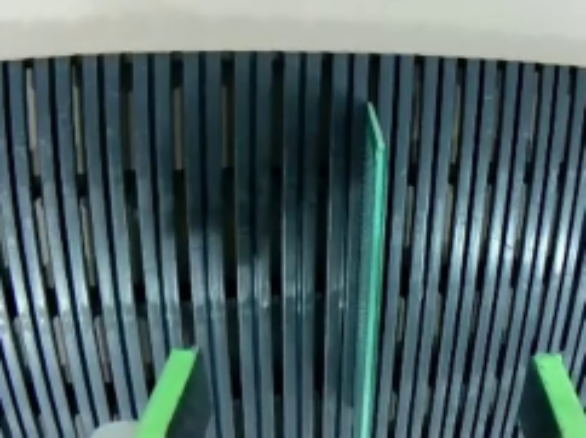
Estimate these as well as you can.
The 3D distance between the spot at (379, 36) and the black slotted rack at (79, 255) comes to 13.2 cm.
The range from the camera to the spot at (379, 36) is 20.7 cm.
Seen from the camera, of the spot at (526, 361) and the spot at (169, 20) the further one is the spot at (526, 361).
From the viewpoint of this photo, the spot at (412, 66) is 18.8 cm away.
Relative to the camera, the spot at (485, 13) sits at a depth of 21.0 cm.
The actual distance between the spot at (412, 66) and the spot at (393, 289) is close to 8.1 cm.
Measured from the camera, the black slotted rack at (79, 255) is 18.9 cm away.
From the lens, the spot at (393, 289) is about 21.2 cm away.
